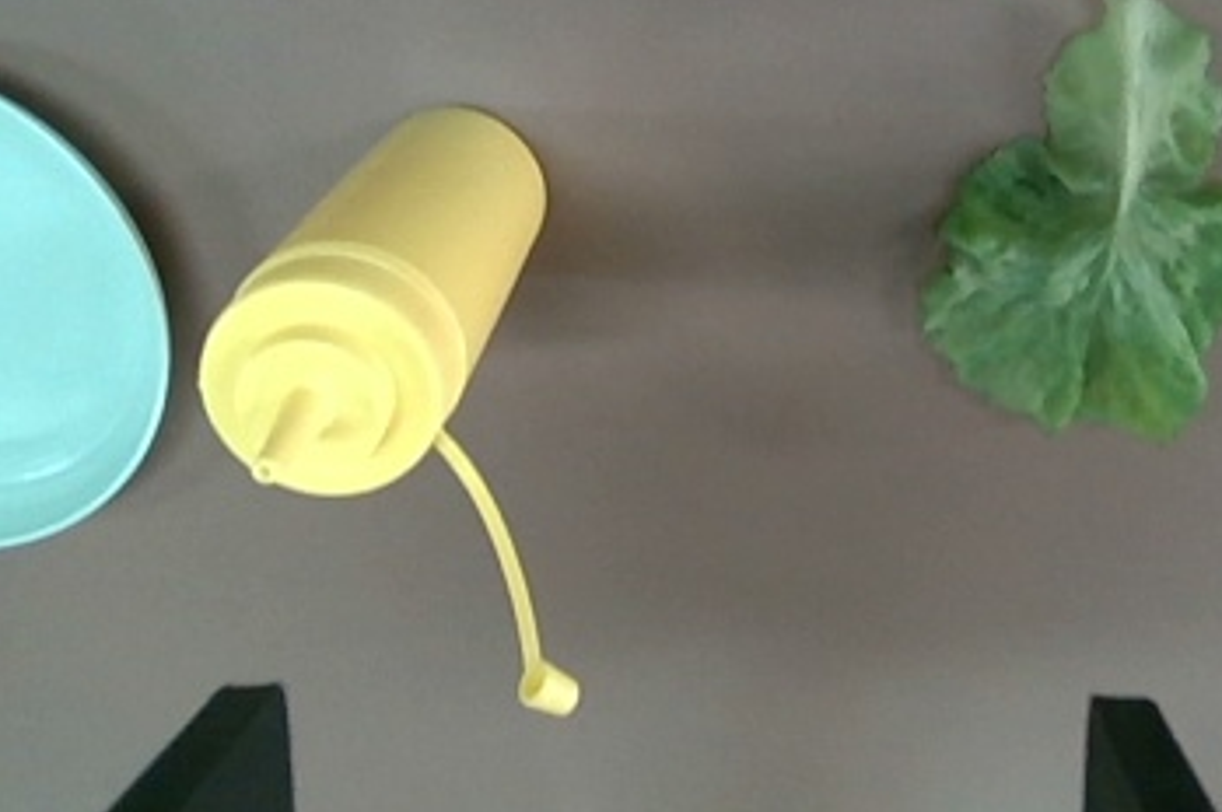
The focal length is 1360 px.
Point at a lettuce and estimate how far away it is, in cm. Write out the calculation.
Location: (1080, 299)
Edges: (1022, 411), (1207, 42)
Span in the image = sqrt((1207 - 1022)**2 + (411 - 42)**2) = 413 px
Real span ~ 15.3 cm
Distance = focal length * real span / span in the image = 1360 * 15.3 / 413 = 50.4 cm
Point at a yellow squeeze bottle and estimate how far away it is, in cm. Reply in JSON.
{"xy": [341, 355], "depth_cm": 33.2}
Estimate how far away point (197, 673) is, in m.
0.579
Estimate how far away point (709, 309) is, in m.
0.513
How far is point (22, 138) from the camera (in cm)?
48.1
